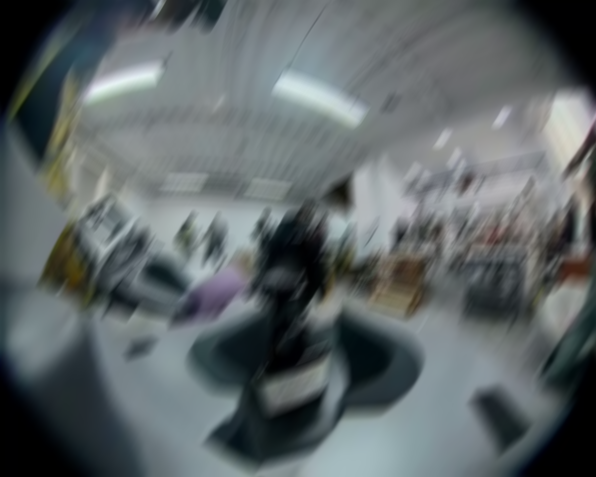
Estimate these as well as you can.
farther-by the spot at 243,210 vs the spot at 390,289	2.62 meters
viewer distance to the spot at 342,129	2.08 meters
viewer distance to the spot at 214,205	4.34 meters
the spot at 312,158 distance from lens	3.11 meters
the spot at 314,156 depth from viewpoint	3.00 meters
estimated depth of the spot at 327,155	2.95 meters
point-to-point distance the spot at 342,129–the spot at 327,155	0.88 meters
